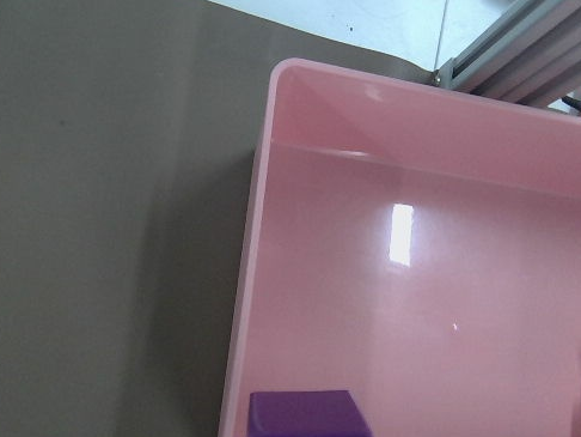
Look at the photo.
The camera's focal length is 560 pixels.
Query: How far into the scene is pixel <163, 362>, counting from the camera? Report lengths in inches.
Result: Approximately 13.6 inches.
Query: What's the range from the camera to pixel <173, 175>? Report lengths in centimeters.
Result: About 37.0 centimeters from the camera.
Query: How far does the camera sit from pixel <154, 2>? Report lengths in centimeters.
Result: I'd say 39.2 centimeters.
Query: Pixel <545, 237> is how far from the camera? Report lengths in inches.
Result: The depth is 16.5 inches.
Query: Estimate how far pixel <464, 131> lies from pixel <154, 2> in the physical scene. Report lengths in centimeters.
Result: My estimate is 23.0 centimeters.
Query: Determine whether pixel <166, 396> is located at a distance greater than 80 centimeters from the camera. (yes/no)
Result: no
